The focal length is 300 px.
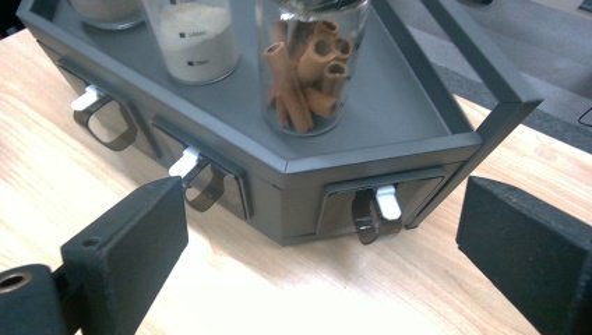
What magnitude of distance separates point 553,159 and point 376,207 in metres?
0.29

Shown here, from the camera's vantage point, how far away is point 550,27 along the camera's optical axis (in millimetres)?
1638

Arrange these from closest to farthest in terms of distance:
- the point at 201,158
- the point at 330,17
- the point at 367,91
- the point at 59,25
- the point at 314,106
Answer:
the point at 330,17 < the point at 314,106 < the point at 201,158 < the point at 367,91 < the point at 59,25

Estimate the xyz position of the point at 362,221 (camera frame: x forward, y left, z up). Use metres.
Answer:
(0.225, -0.049, -0.040)

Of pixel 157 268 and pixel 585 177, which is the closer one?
pixel 157 268

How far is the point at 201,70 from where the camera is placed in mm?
203

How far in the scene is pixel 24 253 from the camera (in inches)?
10.07

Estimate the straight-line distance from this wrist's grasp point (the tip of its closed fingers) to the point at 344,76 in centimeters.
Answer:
7.5

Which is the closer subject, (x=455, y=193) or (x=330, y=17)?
(x=330, y=17)

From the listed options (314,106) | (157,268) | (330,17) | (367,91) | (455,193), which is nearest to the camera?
(157,268)

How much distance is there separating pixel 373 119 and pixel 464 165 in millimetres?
64

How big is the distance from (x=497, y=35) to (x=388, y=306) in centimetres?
184.5

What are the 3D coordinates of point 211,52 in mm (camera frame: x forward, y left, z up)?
(195, 54, 74)

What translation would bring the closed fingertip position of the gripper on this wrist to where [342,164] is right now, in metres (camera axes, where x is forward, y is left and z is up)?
(0.049, -0.016, 0.008)

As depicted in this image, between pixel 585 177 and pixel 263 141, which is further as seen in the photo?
pixel 585 177

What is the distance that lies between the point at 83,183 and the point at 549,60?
1.95 metres

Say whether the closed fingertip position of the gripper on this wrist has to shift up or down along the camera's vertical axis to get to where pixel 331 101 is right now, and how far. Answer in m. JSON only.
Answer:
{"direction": "up", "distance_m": 0.044}

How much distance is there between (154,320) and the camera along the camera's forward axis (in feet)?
0.76

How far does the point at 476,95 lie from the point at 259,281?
1.43m

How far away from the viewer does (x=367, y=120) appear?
7.97 inches

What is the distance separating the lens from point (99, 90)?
0.22m

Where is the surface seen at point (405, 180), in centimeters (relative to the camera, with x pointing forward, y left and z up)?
(18.4, -6.7, -0.8)

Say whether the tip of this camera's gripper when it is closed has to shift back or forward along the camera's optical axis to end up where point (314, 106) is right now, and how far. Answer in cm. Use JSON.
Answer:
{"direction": "forward", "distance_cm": 6.1}

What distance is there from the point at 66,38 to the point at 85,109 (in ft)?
0.16

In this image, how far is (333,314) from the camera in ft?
0.79

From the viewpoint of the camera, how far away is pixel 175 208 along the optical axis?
0.09m

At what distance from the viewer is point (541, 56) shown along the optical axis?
149.7 cm
